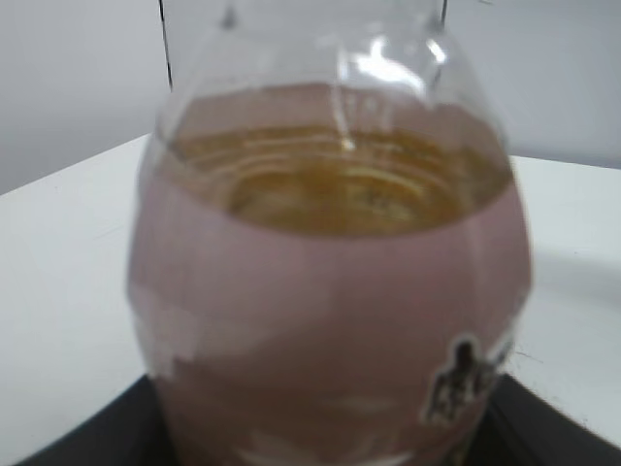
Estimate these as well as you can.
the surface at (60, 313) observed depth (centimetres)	25.3
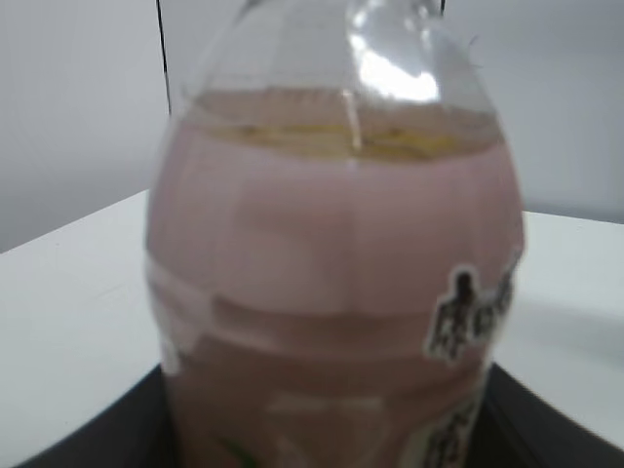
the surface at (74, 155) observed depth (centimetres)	52.1
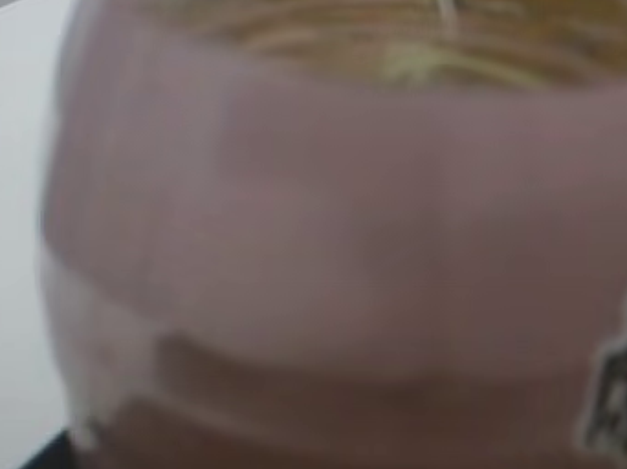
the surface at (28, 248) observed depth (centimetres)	29.6
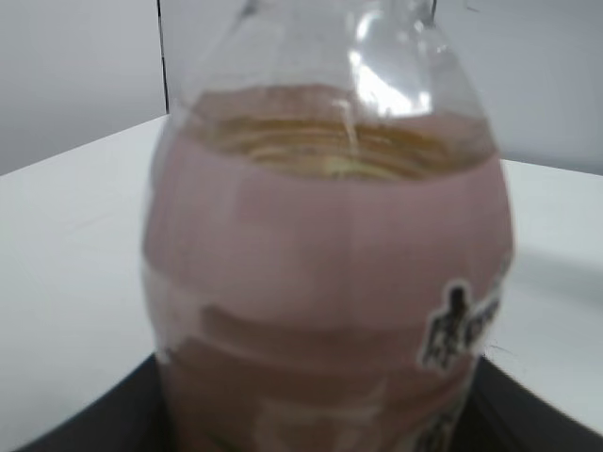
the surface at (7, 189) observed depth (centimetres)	35.8
